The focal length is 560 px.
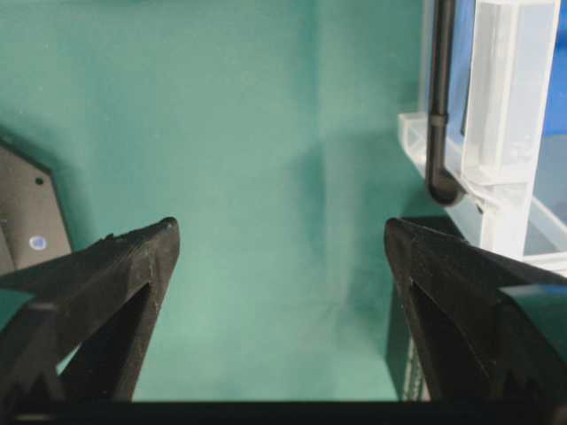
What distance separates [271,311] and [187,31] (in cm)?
22.1

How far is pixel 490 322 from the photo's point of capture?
94mm

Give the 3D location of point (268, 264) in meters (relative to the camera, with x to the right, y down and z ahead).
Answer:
(-0.004, 0.042, 0.424)

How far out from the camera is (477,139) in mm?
228

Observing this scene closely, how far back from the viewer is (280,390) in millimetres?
486

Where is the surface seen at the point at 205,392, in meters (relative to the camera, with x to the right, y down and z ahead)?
(-0.059, 0.158, 0.481)

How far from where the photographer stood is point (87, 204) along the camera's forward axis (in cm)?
38.8

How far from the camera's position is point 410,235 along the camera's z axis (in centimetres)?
14.0

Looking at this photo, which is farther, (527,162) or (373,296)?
(373,296)

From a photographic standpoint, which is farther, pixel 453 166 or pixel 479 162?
pixel 453 166

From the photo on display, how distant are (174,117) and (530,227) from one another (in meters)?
0.22

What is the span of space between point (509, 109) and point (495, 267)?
4.79 inches

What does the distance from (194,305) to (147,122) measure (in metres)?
0.15

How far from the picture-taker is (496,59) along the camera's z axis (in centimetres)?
20.8

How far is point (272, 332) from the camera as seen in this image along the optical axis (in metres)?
0.46

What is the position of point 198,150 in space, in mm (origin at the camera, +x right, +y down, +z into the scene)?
(-50, -39, 377)

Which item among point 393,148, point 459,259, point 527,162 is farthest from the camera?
point 393,148

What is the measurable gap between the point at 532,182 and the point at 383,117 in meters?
0.16

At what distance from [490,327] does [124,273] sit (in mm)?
76

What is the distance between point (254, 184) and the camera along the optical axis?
392 millimetres

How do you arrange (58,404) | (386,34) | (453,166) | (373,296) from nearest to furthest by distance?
(58,404) → (453,166) → (386,34) → (373,296)

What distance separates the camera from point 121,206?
1.282 feet

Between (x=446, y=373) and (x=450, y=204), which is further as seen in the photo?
(x=450, y=204)
